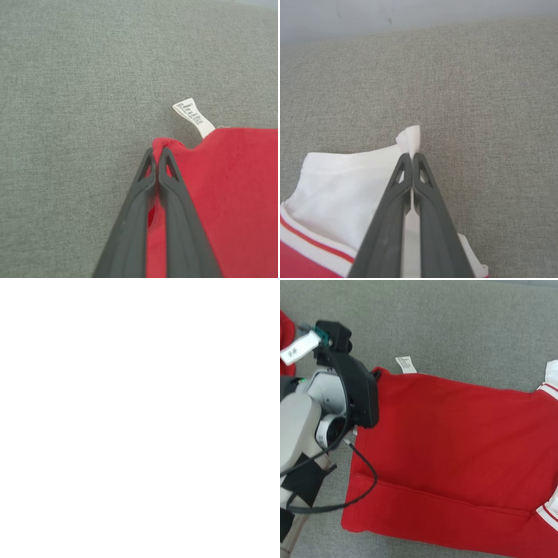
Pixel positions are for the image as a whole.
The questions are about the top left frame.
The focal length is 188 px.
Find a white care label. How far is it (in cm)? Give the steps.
Pixel: (193, 117)
Endpoints: (181, 101), (208, 134)
Apparent span = sqrt((208 - 181)**2 + (134 - 101)**2) = 43 px
Actual span ~ 3.6 cm
Distance from the camera = focal length * actual span / apparent span = 188 * 3.6 / 43 = 15.7 cm
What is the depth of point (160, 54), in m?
0.183
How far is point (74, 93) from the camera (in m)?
0.154
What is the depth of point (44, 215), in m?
0.125
